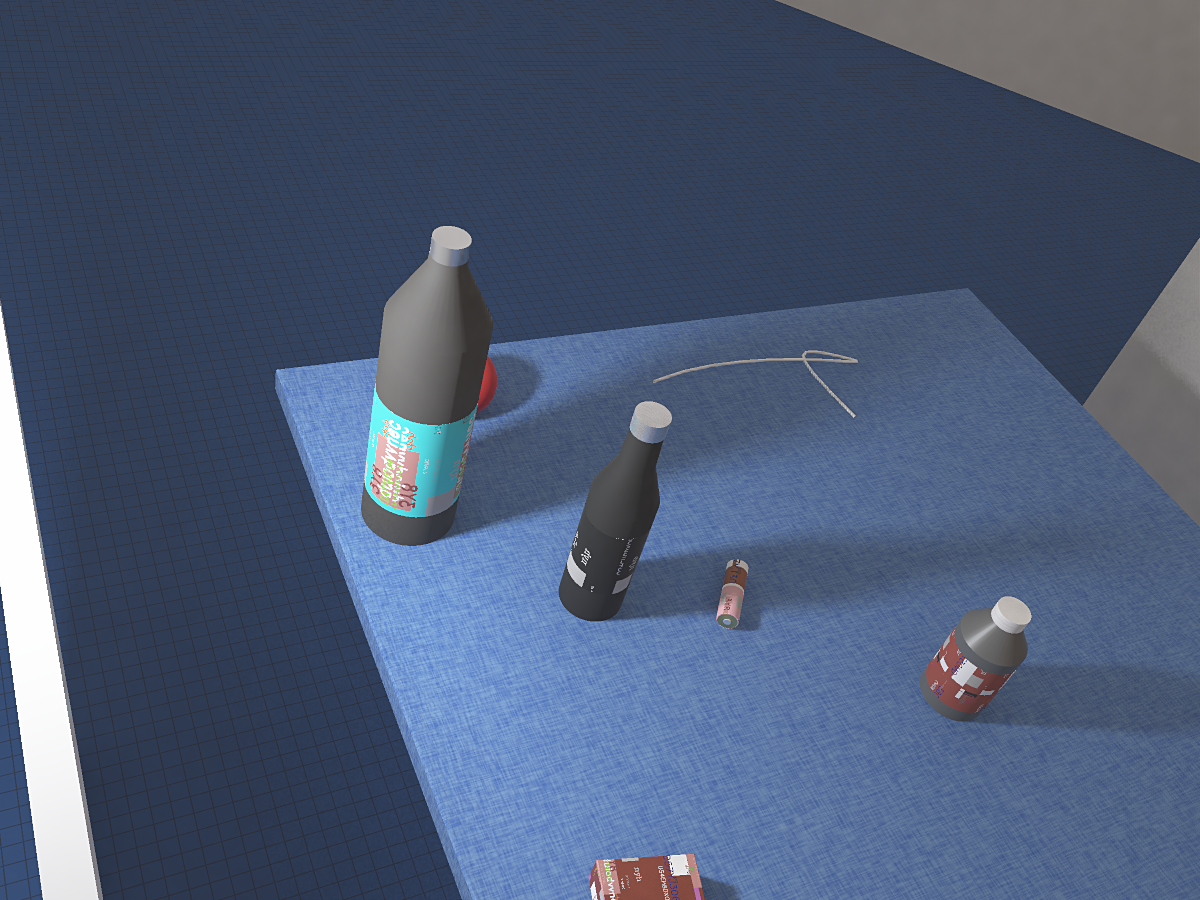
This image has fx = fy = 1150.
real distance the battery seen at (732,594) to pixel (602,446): 22.7 cm.
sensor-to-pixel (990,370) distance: 146.2 cm.
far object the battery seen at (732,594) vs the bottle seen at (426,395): The battery.
